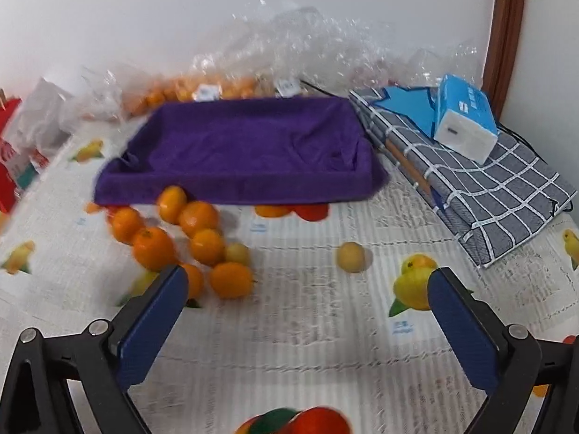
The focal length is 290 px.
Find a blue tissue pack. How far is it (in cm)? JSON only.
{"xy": [465, 122], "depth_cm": 34.0}
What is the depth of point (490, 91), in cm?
58.3
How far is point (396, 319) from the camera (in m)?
0.21
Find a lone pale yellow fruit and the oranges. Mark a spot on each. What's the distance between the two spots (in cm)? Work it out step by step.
Lone pale yellow fruit: at (351, 256), depth ≈ 25.2 cm
Oranges: at (204, 241), depth ≈ 24.6 cm
Gap in the image plane ≈ 13.3 cm
Depth gap = 25.2 − 24.6 = 0.6 cm
Total distance = √(gap in the image plane² + depth gap²) = √(13.3² + 0.6²) = 13.3 cm
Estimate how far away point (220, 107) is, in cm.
45.8
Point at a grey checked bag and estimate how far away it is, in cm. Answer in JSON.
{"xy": [489, 186], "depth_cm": 32.4}
